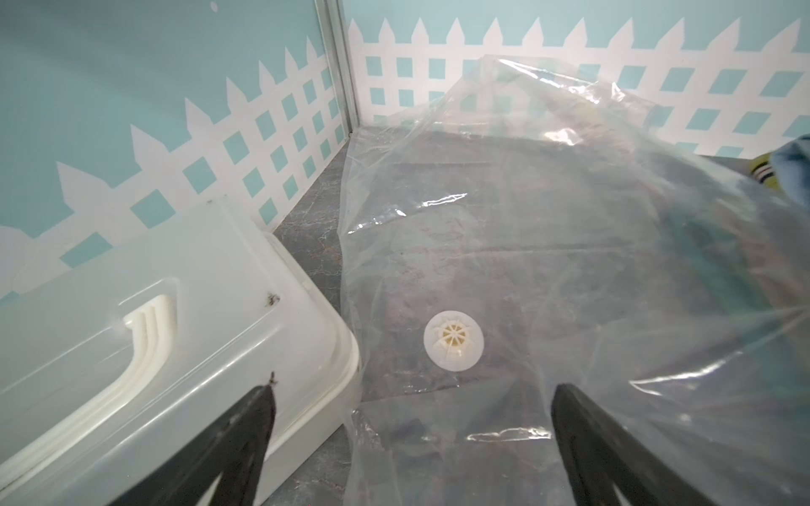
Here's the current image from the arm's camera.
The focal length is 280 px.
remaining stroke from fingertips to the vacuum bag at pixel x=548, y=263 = 8 inches
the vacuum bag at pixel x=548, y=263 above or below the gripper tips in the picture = Above
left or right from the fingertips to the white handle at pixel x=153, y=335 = Left
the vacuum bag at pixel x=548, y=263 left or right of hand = Right
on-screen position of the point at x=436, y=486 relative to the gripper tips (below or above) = Below
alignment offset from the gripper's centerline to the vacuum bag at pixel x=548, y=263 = Right: 6 inches, then down: 3 inches
